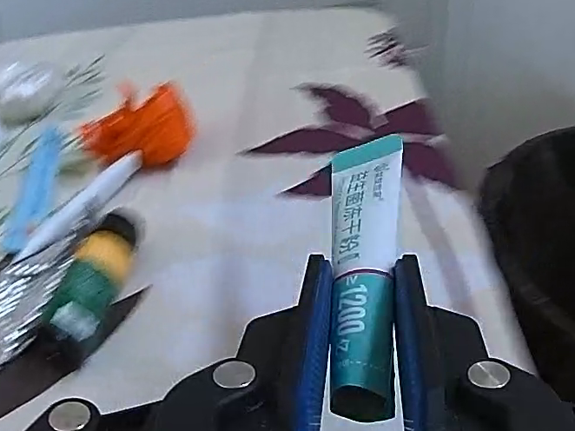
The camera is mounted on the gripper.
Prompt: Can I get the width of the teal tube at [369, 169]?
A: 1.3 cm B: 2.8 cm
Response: A

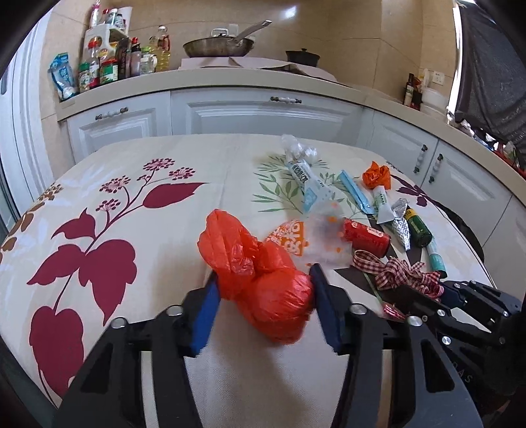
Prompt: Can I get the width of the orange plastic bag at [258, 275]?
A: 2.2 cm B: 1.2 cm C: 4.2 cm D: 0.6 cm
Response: C

